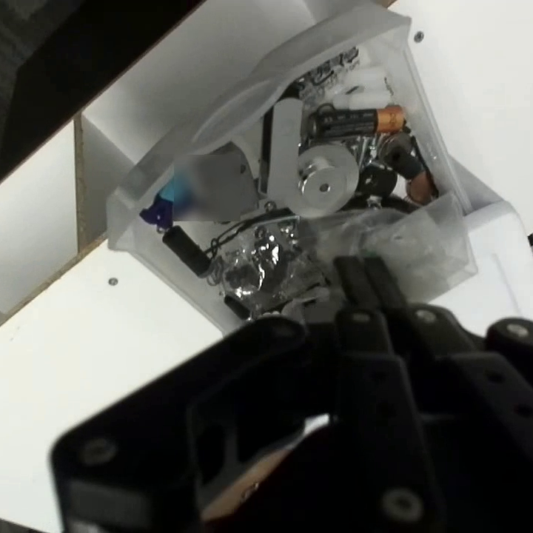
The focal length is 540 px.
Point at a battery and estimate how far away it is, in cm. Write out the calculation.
Position in the image: (350, 122)
Opposite edges: (308, 126), (404, 119)
Size in pixels = √((404 - 308)² + (126 - 119)²) = 96 px
Real size ≈ 5.1 cm
Distance from the camera = focal length × real size / size in pixels = 540 × 5.1 / 96 = 28.7 cm
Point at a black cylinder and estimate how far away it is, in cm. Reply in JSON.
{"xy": [186, 249], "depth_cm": 30.0}
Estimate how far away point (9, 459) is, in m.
0.536
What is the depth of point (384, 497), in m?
0.068
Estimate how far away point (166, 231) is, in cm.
29.2
